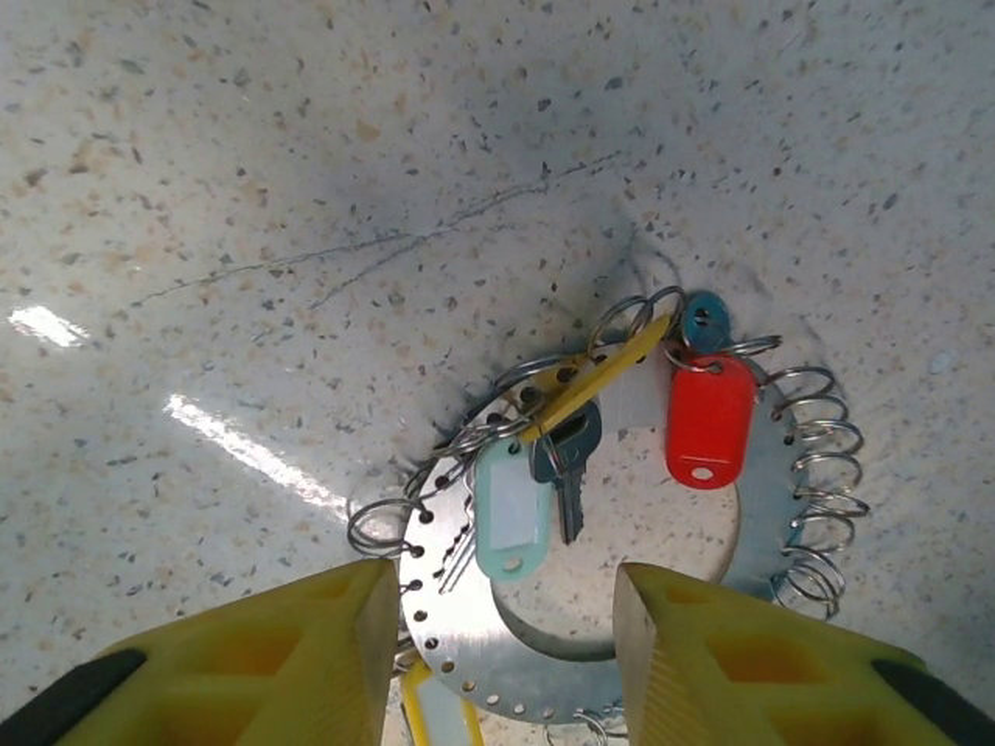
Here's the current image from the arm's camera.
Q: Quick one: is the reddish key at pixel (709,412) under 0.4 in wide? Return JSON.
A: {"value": false}
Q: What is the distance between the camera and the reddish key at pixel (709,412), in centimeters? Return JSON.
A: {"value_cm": 17}
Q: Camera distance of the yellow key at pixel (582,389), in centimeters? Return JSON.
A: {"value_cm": 15}
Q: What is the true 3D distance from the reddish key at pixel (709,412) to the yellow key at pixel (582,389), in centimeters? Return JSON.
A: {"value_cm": 4}
